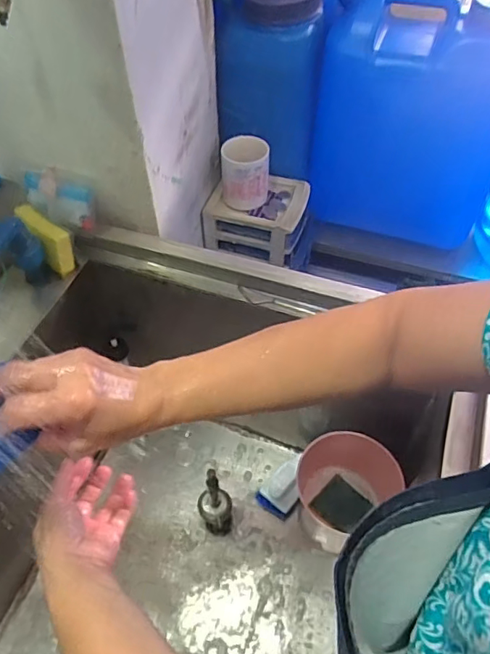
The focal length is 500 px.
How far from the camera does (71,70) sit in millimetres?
558

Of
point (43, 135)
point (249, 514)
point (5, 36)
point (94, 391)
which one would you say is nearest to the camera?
point (94, 391)

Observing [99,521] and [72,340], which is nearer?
[99,521]

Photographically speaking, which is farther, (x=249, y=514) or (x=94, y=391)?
(x=249, y=514)

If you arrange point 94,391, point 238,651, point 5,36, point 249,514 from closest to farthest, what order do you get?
1. point 94,391
2. point 5,36
3. point 238,651
4. point 249,514

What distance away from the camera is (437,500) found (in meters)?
0.294

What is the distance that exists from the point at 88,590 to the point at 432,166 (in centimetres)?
93.5

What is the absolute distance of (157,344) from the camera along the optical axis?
2.618 feet

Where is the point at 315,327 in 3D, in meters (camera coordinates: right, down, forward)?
(0.056, 0.001, 0.416)

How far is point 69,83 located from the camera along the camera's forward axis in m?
0.574

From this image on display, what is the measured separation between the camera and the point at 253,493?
0.900 metres

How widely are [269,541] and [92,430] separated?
58.9cm

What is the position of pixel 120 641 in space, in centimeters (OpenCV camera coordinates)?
(-8.7, 21.7, 34.5)

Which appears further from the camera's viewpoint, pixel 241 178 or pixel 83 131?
pixel 241 178

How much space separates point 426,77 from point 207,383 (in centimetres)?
70.5

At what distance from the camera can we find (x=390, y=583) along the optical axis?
0.315 metres

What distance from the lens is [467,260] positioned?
1.029 metres

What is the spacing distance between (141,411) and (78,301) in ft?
1.378

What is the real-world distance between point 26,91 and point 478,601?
67.5 centimetres

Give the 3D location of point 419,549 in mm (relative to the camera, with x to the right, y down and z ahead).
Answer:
(101, 130, 303)

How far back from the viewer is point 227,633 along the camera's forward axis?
773mm

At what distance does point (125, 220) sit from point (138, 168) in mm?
94

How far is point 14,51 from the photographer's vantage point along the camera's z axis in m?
0.569
